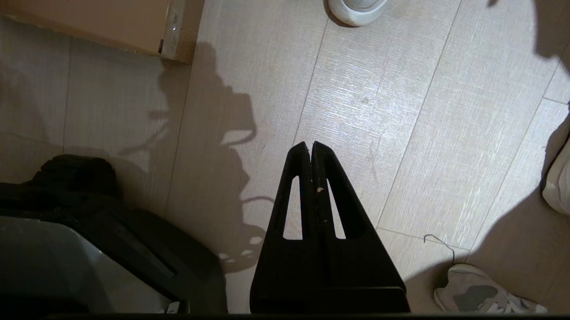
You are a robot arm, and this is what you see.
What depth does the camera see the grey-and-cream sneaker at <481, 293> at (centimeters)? I'd say 53.7 cm.
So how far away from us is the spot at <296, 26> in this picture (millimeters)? It's roughly 476 mm from the lens.
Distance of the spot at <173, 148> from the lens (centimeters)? The depth is 53.5 cm.
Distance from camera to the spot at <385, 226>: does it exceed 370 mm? yes
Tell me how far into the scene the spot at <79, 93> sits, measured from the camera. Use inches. Looks like 19.9 in.
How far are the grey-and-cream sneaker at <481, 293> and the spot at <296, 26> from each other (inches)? That's roughly 23.2 in.
